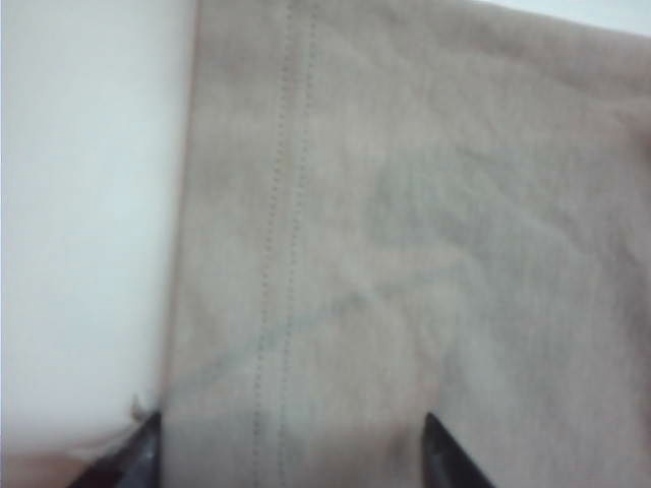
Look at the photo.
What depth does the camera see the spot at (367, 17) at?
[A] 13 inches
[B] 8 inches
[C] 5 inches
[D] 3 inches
C
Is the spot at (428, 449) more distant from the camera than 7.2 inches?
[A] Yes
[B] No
B
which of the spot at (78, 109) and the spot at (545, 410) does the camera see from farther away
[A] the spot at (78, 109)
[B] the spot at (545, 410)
B
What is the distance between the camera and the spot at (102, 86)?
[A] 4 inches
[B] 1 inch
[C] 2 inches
A
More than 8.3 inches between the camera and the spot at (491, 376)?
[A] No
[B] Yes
A
